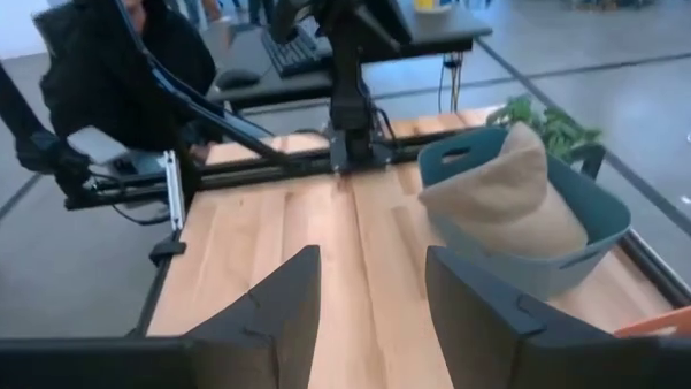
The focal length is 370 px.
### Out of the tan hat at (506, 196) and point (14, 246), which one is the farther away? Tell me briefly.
That would be point (14, 246).

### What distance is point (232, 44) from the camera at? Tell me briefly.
1.33 meters from the camera.

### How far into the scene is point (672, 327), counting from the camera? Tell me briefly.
The camera is 0.36 meters from point (672, 327).

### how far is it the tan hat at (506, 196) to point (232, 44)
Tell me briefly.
My estimate is 1.18 meters.

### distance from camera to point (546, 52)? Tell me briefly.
Maybe 3.40 meters.

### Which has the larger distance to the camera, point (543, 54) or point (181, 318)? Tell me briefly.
The farther one is point (543, 54).

